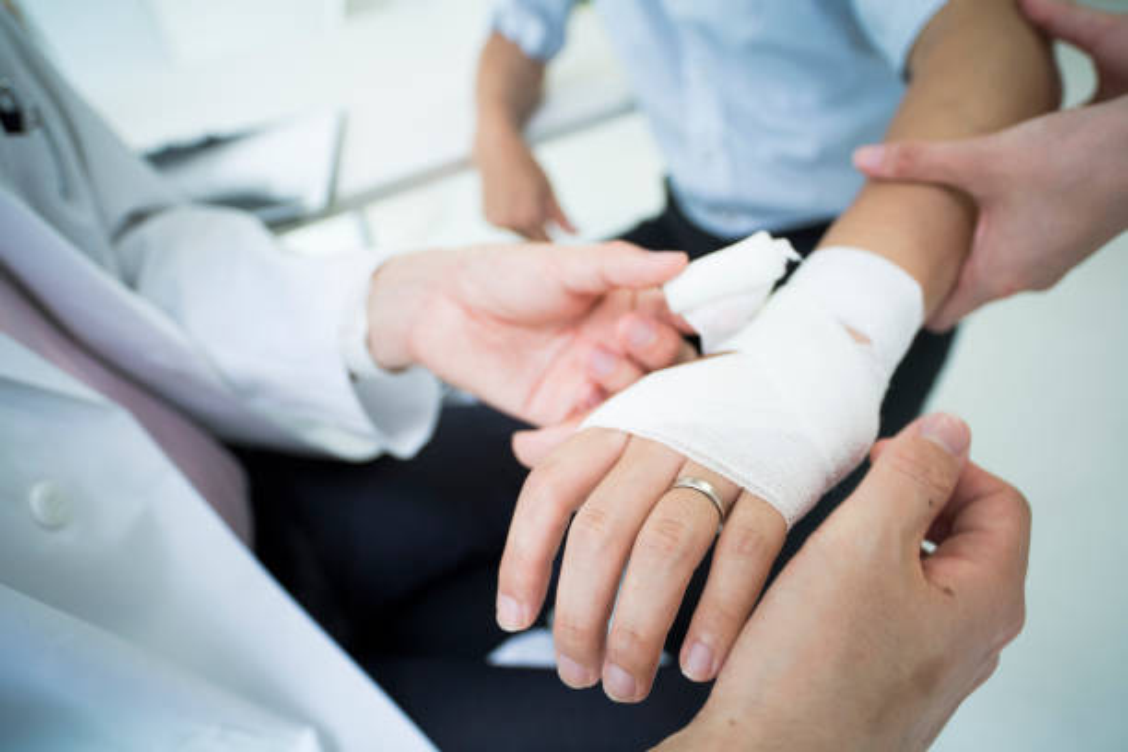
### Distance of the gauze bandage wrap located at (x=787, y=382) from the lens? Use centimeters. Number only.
26.9

